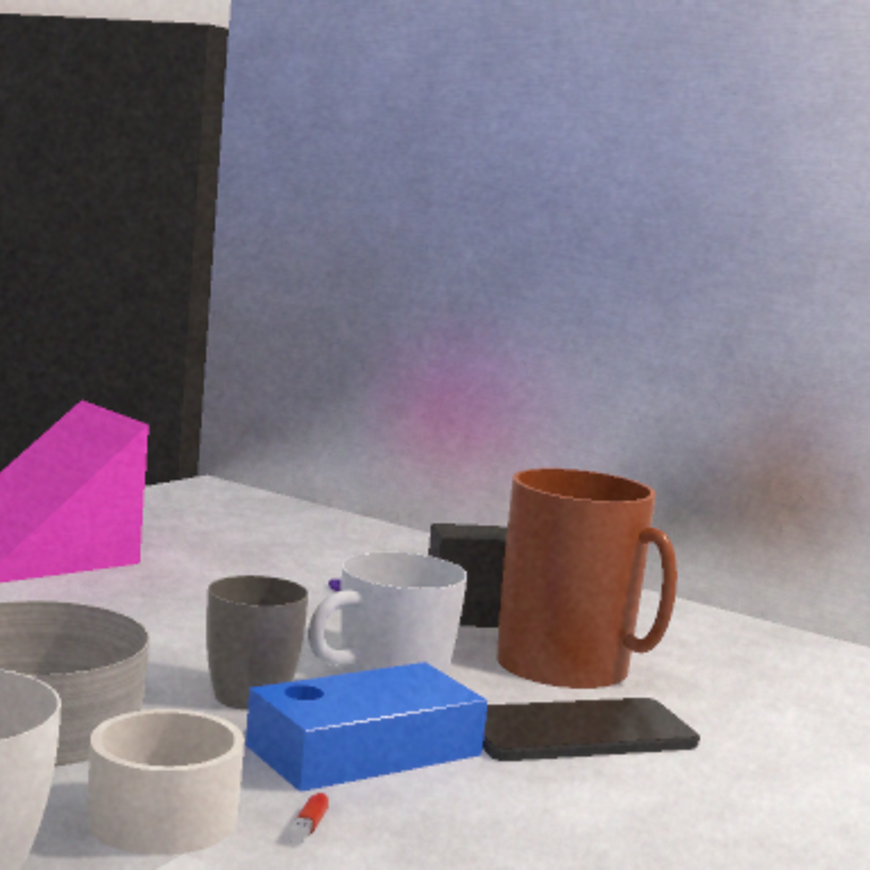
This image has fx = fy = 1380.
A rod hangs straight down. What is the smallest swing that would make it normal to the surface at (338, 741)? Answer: 90 deg.
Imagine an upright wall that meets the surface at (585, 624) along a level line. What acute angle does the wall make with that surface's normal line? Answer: 88 deg.
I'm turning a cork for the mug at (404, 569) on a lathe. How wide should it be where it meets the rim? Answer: 0.08 meters.
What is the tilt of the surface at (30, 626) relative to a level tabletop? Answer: 88 deg.
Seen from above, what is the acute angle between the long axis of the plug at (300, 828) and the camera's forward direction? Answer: 10 deg.
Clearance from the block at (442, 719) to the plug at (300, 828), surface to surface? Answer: 0.02 meters.
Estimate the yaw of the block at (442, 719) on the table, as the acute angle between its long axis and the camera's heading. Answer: 55 deg.
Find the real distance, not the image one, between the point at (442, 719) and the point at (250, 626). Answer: 0.13 meters.
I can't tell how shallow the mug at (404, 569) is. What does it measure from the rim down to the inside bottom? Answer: 0.06 meters.
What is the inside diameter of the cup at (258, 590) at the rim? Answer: 0.06 meters.
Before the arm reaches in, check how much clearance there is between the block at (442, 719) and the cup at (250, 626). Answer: 0.03 meters.
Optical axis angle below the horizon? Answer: 11 deg.
